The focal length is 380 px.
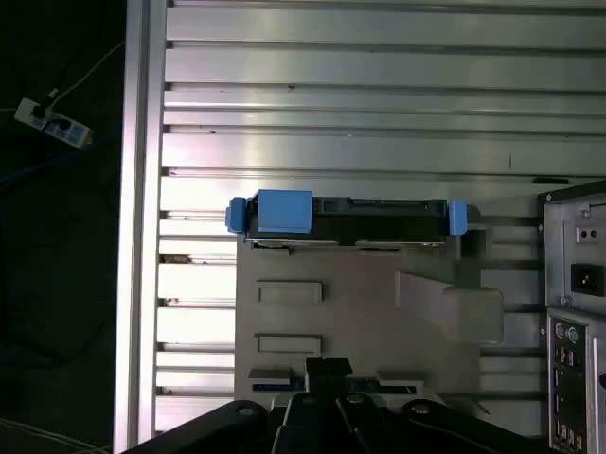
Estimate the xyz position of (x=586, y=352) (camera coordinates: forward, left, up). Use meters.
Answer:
(0.288, -0.222, -0.094)

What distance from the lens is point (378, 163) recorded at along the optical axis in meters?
0.35

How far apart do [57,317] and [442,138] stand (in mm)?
1246

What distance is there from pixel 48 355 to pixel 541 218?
1.34m

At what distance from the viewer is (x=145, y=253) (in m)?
0.34

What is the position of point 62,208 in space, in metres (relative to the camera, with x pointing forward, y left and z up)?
(1.158, 0.739, 0.070)

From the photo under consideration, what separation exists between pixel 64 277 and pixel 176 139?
3.412ft

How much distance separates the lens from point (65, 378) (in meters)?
1.15

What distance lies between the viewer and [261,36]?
1.146ft

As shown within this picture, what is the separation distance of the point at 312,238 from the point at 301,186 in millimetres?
165

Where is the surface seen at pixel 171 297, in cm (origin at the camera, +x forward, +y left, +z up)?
(34.2, 11.7, -6.0)

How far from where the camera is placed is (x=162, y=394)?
34.1cm

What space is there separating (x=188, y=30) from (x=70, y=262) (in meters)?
1.05

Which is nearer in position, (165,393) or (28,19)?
(165,393)

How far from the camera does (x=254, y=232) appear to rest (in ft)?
0.61

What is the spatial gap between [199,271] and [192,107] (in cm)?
15.3

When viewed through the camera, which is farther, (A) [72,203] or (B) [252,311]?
(A) [72,203]

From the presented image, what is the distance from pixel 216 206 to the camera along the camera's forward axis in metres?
0.34

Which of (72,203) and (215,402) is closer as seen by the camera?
(215,402)

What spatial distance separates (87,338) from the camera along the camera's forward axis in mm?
1152

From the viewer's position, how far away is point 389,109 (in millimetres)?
347
